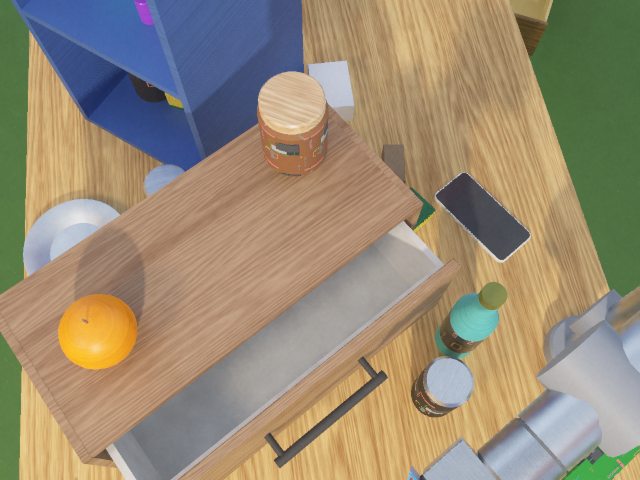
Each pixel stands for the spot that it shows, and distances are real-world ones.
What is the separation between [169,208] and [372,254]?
278mm

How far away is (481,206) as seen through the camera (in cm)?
102.3

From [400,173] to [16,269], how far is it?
1359 mm

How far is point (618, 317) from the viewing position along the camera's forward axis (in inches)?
29.83

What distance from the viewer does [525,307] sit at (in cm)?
96.7

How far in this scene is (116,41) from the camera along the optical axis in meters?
0.818

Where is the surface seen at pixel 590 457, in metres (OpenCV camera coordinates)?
(0.344, 0.277, 0.794)

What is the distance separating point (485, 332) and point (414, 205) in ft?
0.754

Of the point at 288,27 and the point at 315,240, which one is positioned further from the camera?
the point at 288,27

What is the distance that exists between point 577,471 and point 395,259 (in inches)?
13.87

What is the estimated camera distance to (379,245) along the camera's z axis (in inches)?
31.71

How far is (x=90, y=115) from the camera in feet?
3.548

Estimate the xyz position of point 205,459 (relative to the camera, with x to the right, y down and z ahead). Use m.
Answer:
(-0.108, 0.206, 0.586)

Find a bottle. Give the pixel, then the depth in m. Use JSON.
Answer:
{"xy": [470, 321], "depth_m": 0.791}

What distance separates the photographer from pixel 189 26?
0.705 metres

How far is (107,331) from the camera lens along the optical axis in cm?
56.0

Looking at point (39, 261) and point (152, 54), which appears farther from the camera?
point (39, 261)

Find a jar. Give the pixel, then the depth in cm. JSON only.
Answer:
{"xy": [293, 123], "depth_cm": 59.6}

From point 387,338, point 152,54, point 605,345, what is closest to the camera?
point 605,345
